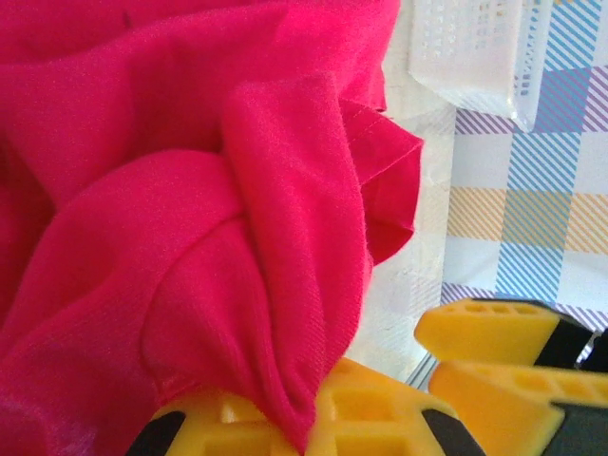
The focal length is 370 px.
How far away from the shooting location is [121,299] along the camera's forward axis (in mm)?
67

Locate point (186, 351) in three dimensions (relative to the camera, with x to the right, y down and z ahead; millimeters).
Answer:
(-20, 22, 67)

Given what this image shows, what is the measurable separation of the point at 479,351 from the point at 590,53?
549 millimetres

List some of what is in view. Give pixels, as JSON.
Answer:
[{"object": "red cloth", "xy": [191, 190]}]

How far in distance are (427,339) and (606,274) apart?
53.1 cm

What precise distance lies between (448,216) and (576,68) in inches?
10.81

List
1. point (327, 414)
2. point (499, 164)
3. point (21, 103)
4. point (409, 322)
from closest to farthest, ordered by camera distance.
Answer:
point (327, 414) < point (21, 103) < point (409, 322) < point (499, 164)

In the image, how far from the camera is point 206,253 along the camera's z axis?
71 millimetres

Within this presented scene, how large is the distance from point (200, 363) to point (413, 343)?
0.521m

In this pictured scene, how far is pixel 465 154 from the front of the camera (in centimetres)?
62.2

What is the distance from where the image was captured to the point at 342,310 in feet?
0.241

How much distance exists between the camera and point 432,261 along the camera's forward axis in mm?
562

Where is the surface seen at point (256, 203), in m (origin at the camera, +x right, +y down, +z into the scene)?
(-0.008, -0.005, 0.073)

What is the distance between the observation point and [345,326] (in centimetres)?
7.3

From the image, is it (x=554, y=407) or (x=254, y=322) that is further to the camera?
(x=554, y=407)

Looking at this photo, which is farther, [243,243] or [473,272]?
[473,272]

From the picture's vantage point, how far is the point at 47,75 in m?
0.095

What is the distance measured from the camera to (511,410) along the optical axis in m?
0.114
